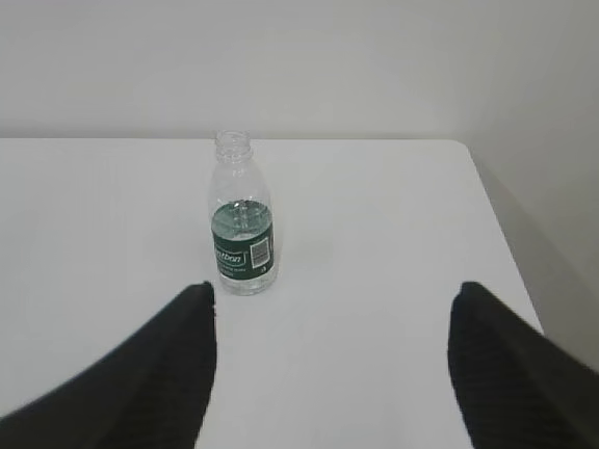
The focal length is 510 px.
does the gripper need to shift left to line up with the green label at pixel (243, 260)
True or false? True.
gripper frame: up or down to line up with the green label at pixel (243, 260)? Down.
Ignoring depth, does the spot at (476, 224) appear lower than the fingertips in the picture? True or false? False.
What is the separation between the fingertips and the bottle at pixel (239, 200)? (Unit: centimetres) Around 34.9 centimetres.
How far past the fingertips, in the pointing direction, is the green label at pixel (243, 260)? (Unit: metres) Around 0.318 metres.
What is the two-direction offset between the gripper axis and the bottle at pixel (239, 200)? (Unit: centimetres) Left by 7.6 centimetres, down by 12.1 centimetres.
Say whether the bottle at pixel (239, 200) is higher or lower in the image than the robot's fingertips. Higher.
